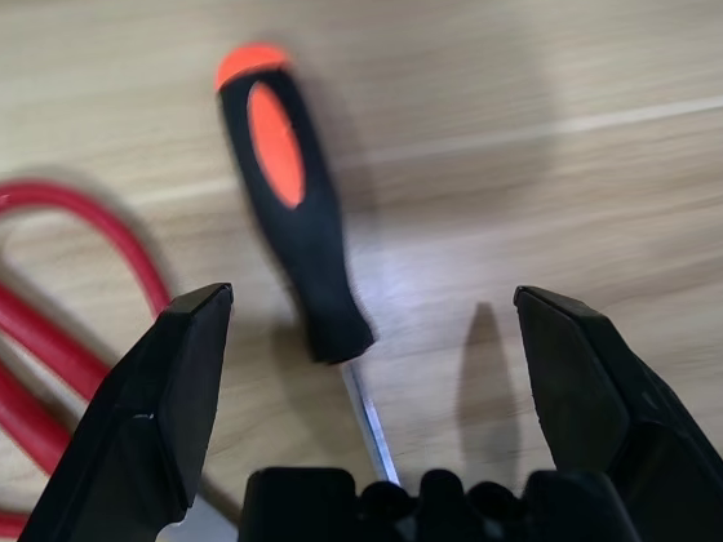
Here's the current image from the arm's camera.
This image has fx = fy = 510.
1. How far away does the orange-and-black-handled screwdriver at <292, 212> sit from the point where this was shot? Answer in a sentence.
It's about 5.1 inches away.
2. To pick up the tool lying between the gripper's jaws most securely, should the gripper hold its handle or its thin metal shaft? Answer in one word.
Handle
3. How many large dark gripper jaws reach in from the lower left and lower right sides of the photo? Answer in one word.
Two
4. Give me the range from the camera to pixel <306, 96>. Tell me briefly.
Roughly 6.0 inches.
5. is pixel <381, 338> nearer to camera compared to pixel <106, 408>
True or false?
false
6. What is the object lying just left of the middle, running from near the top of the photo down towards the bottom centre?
It is a screwdriver with a black and orange handle.
